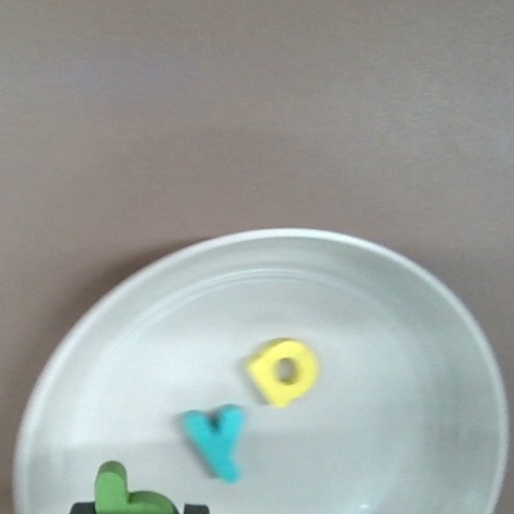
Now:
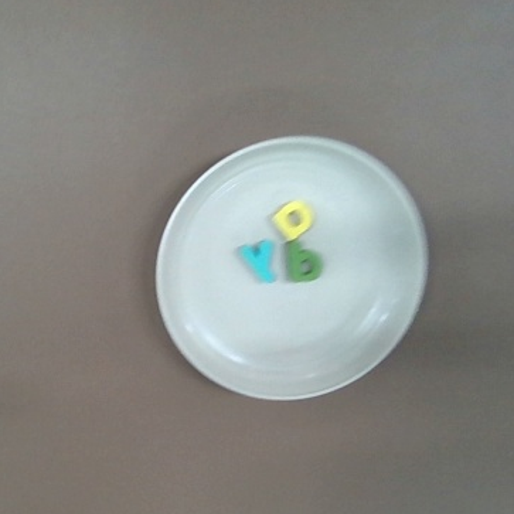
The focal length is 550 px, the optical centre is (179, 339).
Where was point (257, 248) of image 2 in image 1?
[216, 418]
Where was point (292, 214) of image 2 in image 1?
[283, 363]
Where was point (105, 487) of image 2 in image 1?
out of view
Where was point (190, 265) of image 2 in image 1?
[88, 440]
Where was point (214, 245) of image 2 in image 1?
[137, 406]
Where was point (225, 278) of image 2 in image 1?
[152, 464]
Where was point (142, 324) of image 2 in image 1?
out of view
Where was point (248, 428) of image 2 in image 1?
out of view
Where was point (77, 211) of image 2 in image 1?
out of view
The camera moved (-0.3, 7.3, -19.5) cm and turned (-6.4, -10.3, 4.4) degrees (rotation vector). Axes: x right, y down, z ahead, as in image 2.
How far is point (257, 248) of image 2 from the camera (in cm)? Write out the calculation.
In image 1: (216, 418)
Lens distortion: small
Corrected for the turn = (216, 418) rotated by (6.4, 10.3, -4.4) degrees = (321, 350)
Shift in y = 350 − 248 = 102 px
Pixels from centre = 350 − 339 = 11 px
Depth = (focal length × move down − pixels from centre × move ahead) ÷ shift = (550 × 7.3 − 11 × (-19.5)) ÷ 102 = (4015 − (-214.5)) ÷ 102 = 4229.5 ÷ 102 = 41.5 cm
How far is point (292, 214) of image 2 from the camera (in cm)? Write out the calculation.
In image 1: (283, 363)
Lens distortion: small
Corrected for the turn = (283, 363) rotated by (6.4, 10.3, -4.4) degrees = (390, 289)
Shift in x = 390 − 292 = 98 px
Pixels from centre = 390 − 179 = 211 px
Depth = (focal length × move right − pixels from centre × move ahead) ÷ shift = (550 × (-0.3) − 211 × (-19.5)) ÷ 98 = (-165 − (-4114.5)) ÷ 98 = 3949.5 ÷ 98 = 40.3 cm
